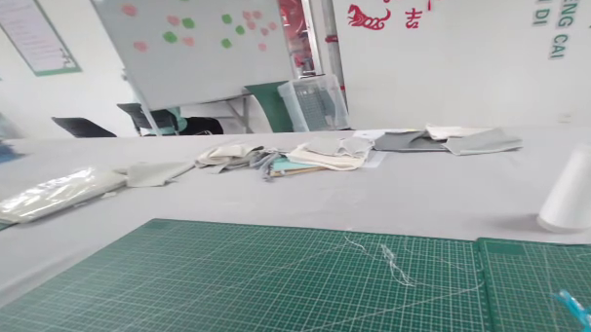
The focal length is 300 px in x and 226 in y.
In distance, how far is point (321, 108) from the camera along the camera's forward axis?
283.2 centimetres

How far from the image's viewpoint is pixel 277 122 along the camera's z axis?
2585 millimetres

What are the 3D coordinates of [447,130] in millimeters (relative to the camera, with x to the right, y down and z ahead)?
(468, -147, 872)

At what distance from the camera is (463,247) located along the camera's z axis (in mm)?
386

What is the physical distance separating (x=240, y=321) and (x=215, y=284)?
0.094 meters

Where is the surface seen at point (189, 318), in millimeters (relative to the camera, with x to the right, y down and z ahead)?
(-125, 244, 374)

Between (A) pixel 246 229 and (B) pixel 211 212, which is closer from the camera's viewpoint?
(A) pixel 246 229

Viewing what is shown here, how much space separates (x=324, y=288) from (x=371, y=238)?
0.131 metres

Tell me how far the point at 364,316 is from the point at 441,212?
0.289 meters

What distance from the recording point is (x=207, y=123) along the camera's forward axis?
4699 millimetres

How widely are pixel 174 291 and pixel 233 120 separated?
3977mm

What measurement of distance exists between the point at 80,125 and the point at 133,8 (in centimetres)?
115.8

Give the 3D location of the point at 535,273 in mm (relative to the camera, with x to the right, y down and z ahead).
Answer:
(296, 176, 314)

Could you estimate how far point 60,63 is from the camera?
635.0cm

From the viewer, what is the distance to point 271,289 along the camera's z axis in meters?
0.388

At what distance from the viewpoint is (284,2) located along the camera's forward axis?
2.994 metres

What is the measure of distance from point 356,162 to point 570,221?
0.495m

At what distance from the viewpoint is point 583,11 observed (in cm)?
204.9

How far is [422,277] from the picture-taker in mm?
347
